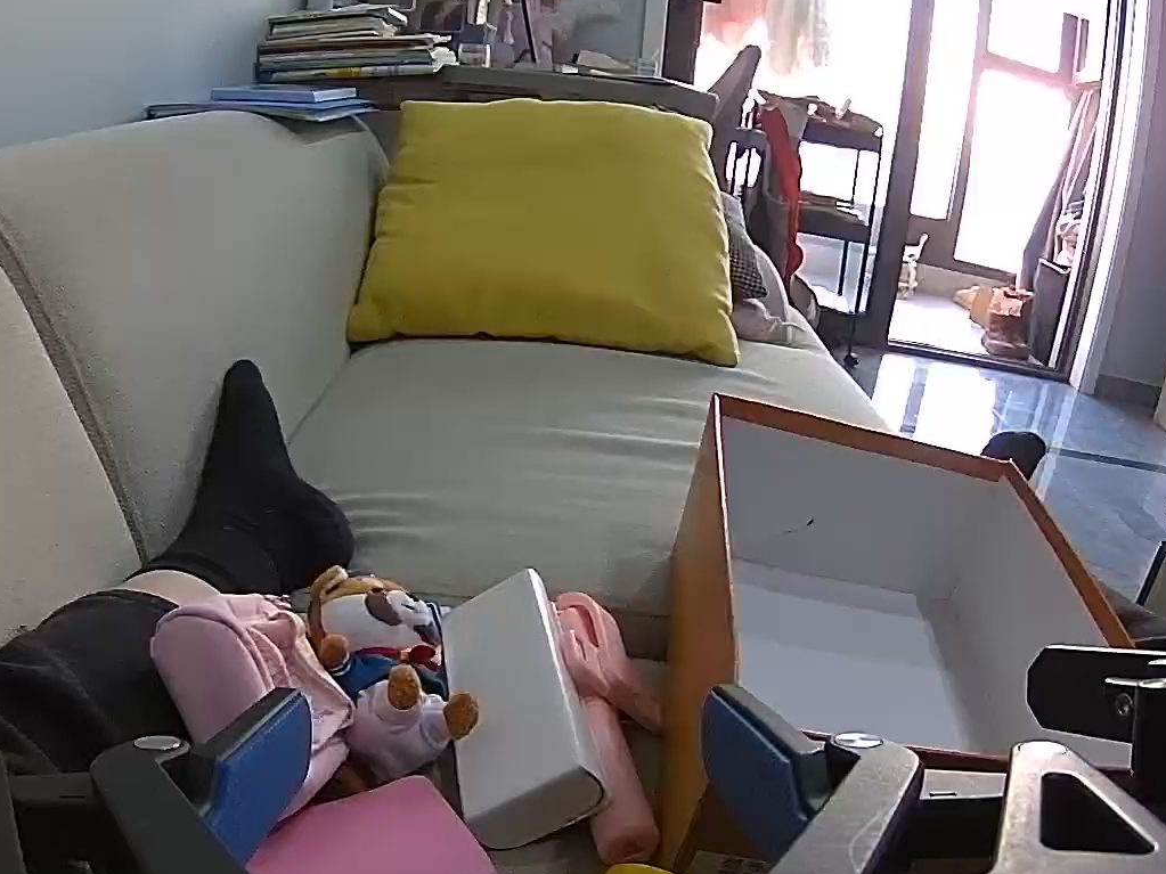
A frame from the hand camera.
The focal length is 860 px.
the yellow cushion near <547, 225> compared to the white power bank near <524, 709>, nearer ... white power bank
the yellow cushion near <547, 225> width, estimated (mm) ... 437
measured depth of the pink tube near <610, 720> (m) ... 0.39
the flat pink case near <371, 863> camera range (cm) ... 31
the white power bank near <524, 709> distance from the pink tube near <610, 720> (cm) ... 5
